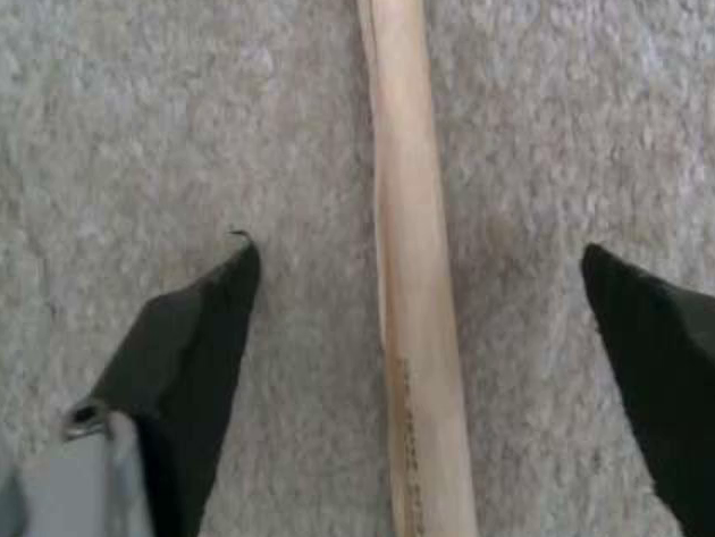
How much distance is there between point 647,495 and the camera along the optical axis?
0.138m

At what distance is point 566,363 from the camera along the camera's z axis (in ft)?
0.454

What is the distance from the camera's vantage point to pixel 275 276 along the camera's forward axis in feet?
0.442

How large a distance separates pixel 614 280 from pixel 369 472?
6.7 centimetres

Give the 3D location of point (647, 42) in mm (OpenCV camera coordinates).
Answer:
(76, -44, 142)

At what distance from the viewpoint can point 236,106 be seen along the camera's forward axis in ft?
0.443

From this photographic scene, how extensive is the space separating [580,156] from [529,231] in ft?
0.065

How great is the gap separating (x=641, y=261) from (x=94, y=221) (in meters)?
0.134

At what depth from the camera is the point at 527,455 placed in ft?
0.450

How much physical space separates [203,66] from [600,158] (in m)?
0.101

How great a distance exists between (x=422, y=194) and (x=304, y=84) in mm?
37

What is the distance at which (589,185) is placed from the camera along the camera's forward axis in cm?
13.9

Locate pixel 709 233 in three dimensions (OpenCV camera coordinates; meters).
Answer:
(0.092, -0.007, 0.140)

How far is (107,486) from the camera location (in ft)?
0.242

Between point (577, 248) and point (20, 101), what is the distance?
0.136 meters

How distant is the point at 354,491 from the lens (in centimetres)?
13.6

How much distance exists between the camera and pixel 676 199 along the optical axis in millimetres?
140

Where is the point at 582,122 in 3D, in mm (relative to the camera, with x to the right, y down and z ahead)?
(58, -28, 140)
